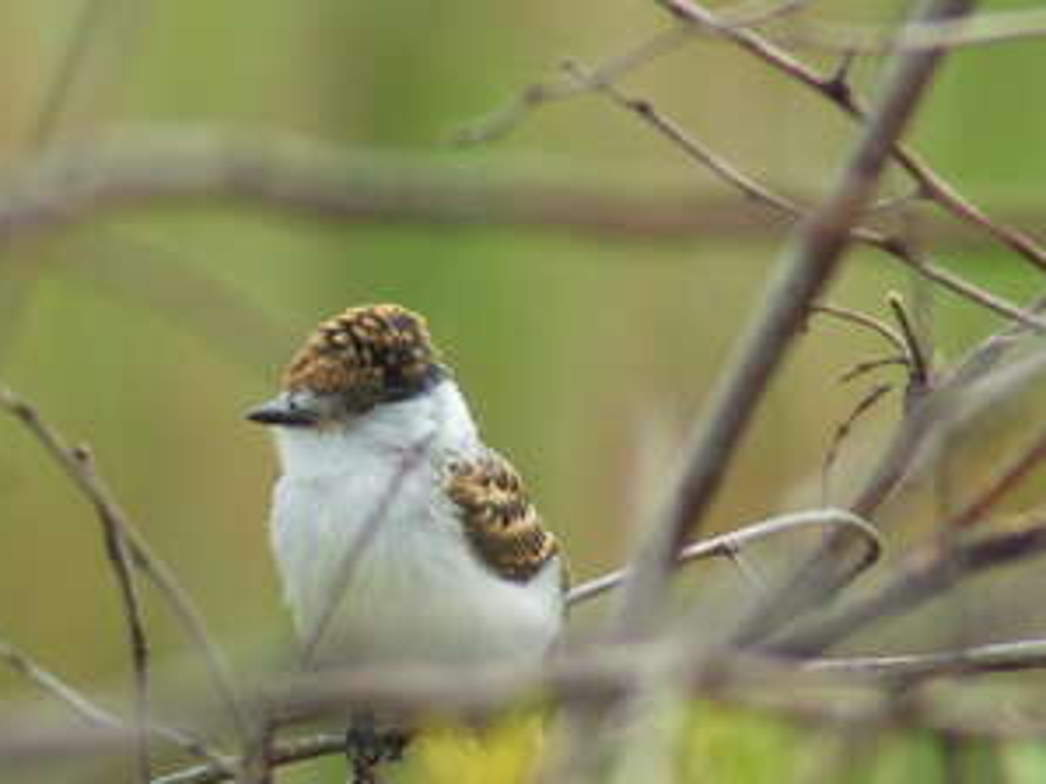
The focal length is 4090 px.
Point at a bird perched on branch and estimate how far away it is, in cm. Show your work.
Pixel: (400, 512)
Edge pixels: (334, 316), (453, 663)
Apparent size = √((453 - 334)² + (663 - 316)²) = 367 px
True size ≈ 6.8 cm
Depth = focal length · true size / apparent size = 4090 · 6.8 / 367 = 75.8 cm
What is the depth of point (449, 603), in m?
0.75
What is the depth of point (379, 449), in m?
0.76
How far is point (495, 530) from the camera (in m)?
0.77
